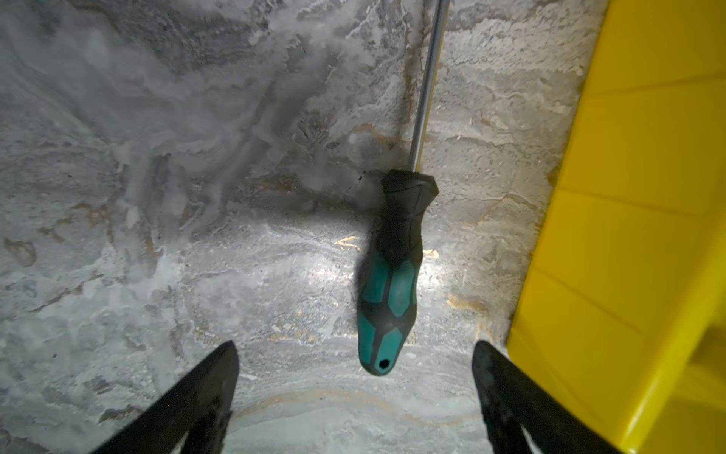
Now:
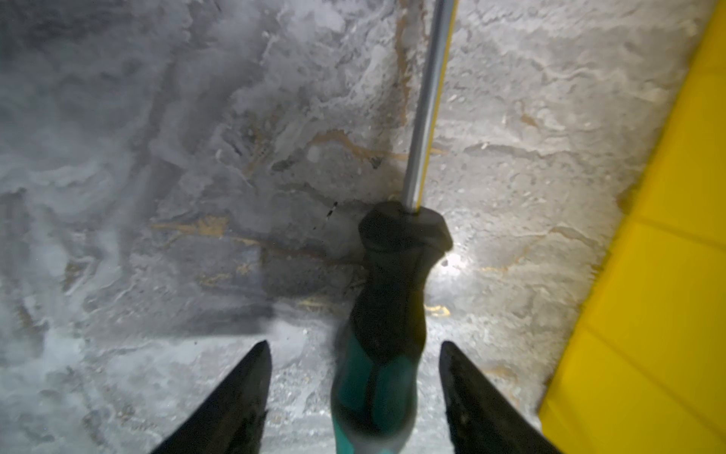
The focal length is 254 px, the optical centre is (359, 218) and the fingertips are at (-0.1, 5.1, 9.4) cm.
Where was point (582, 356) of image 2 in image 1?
[532, 290]
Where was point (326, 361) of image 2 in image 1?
[350, 291]
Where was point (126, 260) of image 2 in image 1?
[224, 205]
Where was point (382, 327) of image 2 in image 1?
[395, 241]
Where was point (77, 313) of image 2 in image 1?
[184, 243]
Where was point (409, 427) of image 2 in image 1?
[412, 318]
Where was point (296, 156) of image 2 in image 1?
[341, 139]
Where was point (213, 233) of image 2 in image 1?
[284, 188]
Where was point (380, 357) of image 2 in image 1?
[394, 261]
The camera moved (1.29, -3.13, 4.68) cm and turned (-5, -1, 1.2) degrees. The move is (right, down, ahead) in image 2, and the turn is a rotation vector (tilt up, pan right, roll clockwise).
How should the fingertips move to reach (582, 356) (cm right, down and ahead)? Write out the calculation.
Match in image 1: (532, 290)
Lens distortion: small
With the camera's turn undone = (532, 290) rotated by (5, 1, -1.2) degrees = (536, 264)
Shift in y = 264 − 356 = -92 px
Pixels from centre = 264 − 218 = 46 px
Depth = (focal length × move down − pixels from centre × move ahead) ÷ shift = (254 × (-3.13) − 46 × 4.68) ÷ (-92) = (-795.02 − 215.28) ÷ (-92) = -1010.3 ÷ (-92) = 11.0 cm
Right of the camera ≈ 9.7 cm
Down from the camera ≈ 5.6 cm
From the fingertips = (right, down, depth) − fingertips = (9.7, 5.6, 11.0) − (-0.1, 5.1, 9.4) = (9.8, 0.5, 1.6) cm
Would the fingertips close on that exact spot? no
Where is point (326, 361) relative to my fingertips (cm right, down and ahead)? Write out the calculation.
Match in image 1: (350, 291)
Lens distortion: small
With the camera's turn undone = (350, 291) rotated by (5, 1, -1.2) degrees = (356, 268)
Shift in y = 268 − 361 = -93 px
Pixels from centre = 268 − 218 = 50 px
Depth = (focal length × move down − pixels from centre × move ahead) ÷ shift = (254 × (-3.13) − 50 × 4.68) ÷ (-93) = (-795.02 − 234) ÷ (-93) = -1029.02 ÷ (-93) = 11.1 cm
Right of the camera ≈ -1.5 cm
Down from the camera ≈ 5.9 cm
From the fingertips = (right, down, depth) − fingertips = (-1.5, 5.9, 11.1) − (-0.1, 5.1, 9.4) = (-1.4, 0.8, 1.7) cm
Would the fingertips close on that exact spot? maybe
